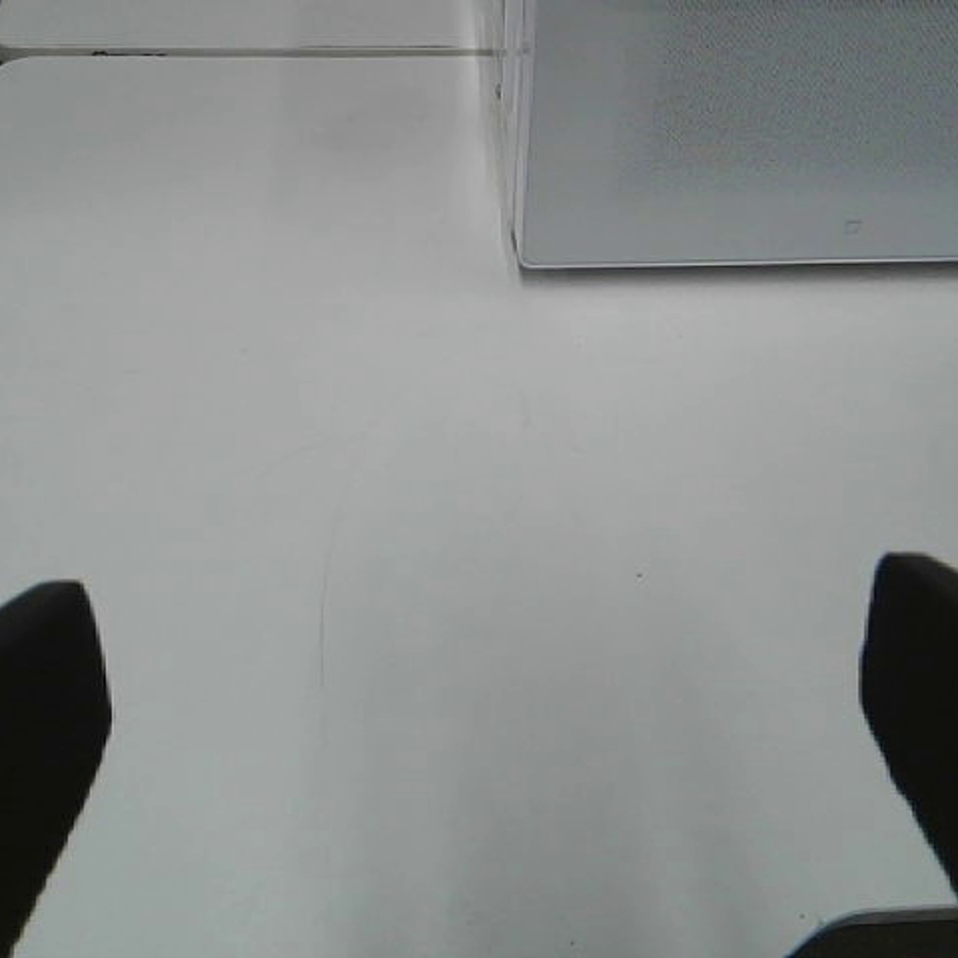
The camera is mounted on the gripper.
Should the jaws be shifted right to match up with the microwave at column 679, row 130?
Yes.
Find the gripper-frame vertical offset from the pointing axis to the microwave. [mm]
Up 41 millimetres.
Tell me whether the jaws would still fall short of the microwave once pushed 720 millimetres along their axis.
No.
